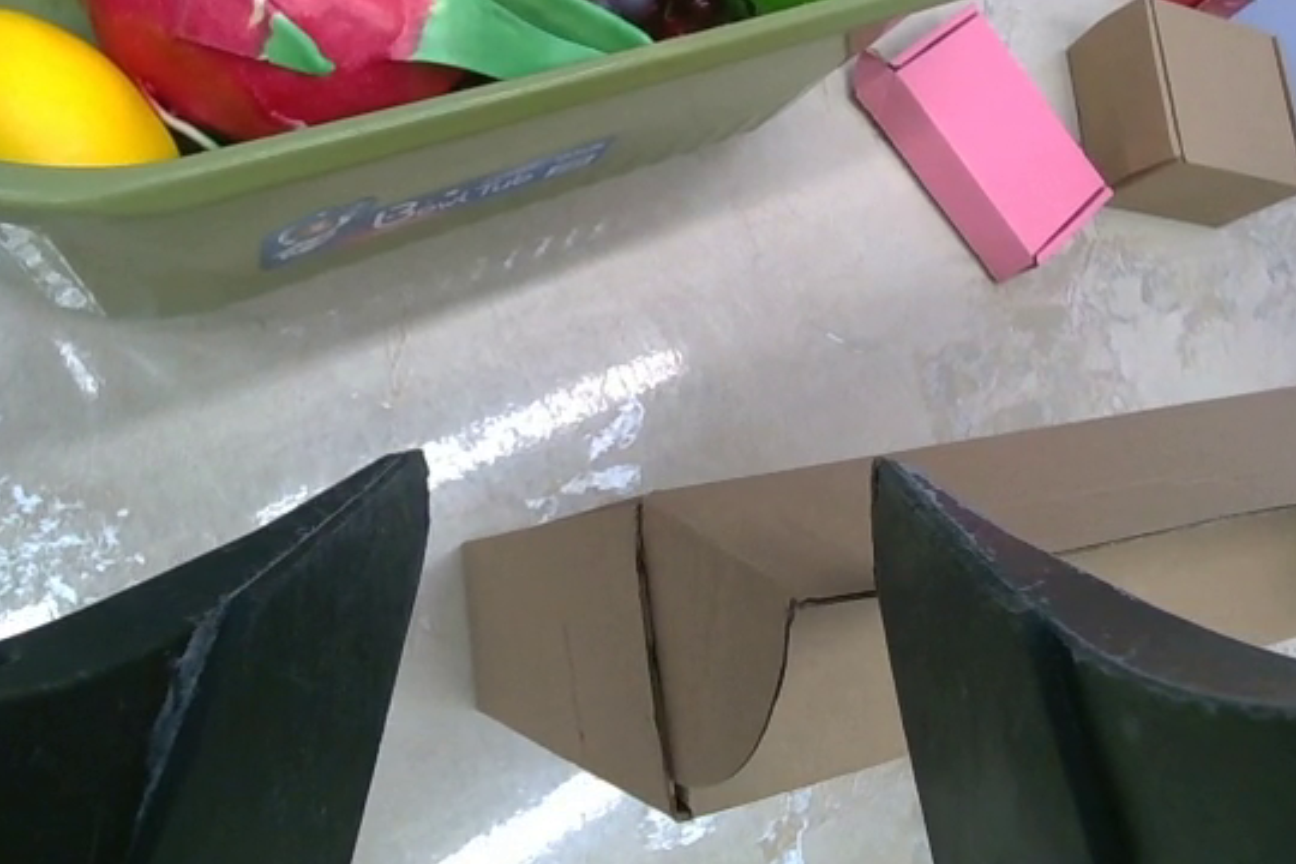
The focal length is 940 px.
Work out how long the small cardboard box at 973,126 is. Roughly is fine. I'd guess 129 mm.
